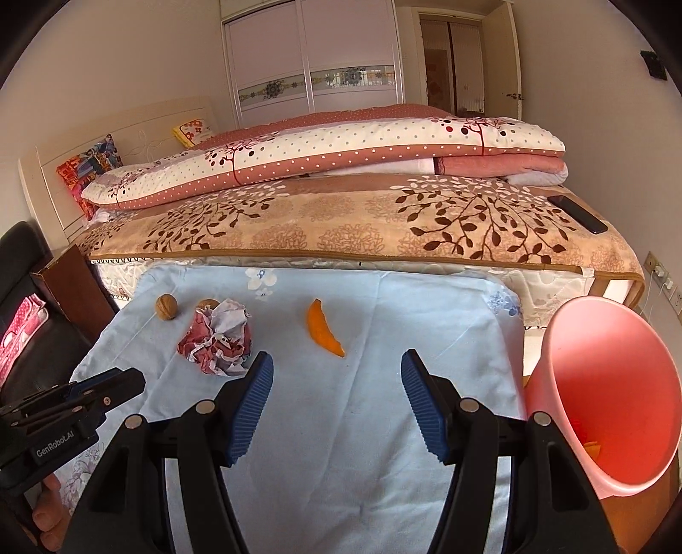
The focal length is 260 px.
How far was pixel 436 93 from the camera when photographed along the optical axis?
8.014 ft

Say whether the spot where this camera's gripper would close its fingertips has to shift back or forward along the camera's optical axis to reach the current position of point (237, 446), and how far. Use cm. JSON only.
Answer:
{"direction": "back", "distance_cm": 6.1}

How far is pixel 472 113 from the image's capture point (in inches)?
97.91

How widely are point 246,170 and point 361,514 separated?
0.706 m

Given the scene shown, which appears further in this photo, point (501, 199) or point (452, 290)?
point (501, 199)

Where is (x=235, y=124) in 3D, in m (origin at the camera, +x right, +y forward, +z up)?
(-1.108, 2.260, 1.775)

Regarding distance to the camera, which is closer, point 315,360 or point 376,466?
point 376,466

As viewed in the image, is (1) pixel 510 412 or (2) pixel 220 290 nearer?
(1) pixel 510 412

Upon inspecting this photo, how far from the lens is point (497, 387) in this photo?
177mm

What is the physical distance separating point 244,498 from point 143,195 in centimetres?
97.3

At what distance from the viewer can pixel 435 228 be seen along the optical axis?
1.259 feet

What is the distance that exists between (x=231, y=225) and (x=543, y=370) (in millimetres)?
531

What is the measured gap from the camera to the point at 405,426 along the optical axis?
17.5cm

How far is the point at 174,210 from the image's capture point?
2.035 feet

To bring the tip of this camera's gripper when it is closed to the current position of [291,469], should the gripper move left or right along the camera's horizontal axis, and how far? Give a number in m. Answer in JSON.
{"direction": "left", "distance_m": 0.035}

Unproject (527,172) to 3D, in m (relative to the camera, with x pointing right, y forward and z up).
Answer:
(0.464, 0.473, 0.287)

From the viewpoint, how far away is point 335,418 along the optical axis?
18.8cm

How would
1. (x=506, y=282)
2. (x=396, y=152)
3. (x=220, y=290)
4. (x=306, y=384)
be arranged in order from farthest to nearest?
(x=396, y=152)
(x=506, y=282)
(x=220, y=290)
(x=306, y=384)

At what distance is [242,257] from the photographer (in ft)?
1.510

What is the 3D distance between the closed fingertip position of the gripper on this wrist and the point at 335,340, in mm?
104

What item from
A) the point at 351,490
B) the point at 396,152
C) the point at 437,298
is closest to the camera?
the point at 351,490

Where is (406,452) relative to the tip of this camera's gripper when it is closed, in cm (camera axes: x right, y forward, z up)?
(4.8, 2.9, -8.0)

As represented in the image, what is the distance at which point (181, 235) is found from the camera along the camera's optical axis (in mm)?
500

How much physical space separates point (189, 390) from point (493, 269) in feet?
1.464

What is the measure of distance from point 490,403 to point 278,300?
24.4 centimetres

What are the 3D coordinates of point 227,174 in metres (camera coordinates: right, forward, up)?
(-0.300, 0.616, 0.311)

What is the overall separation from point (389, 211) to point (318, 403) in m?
0.341
